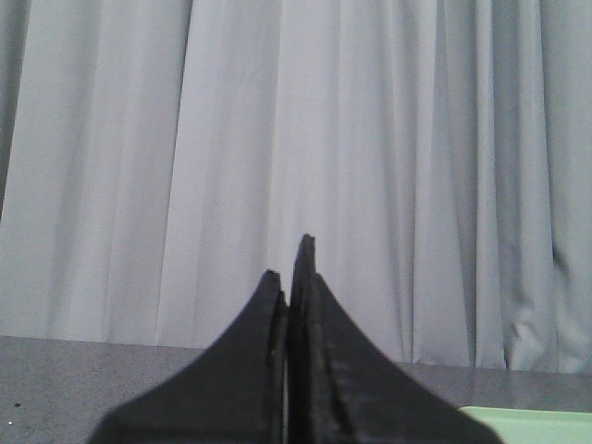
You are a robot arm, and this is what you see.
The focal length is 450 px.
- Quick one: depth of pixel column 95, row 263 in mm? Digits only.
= 784
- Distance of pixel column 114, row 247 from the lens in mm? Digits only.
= 782
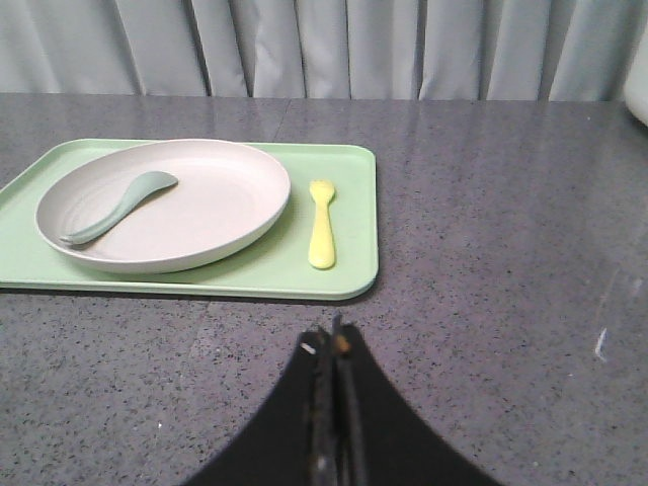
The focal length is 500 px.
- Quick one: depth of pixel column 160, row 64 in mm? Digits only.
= 757
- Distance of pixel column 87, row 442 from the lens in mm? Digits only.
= 287
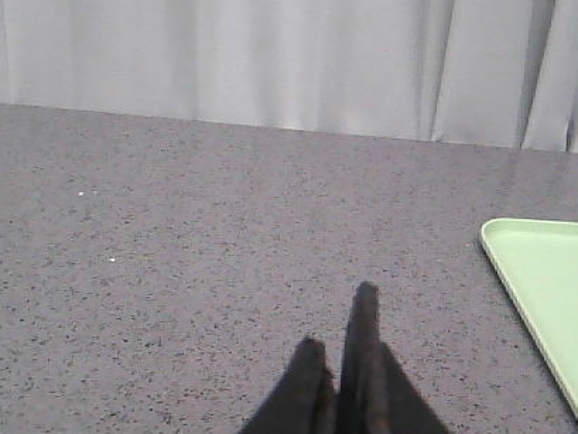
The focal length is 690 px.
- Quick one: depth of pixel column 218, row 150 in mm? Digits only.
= 694
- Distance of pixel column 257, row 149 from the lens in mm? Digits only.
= 707
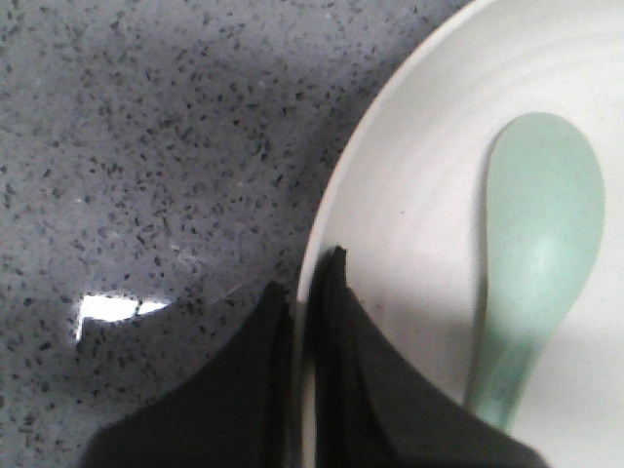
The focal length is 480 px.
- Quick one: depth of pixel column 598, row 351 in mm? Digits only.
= 151
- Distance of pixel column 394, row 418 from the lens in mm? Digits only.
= 66
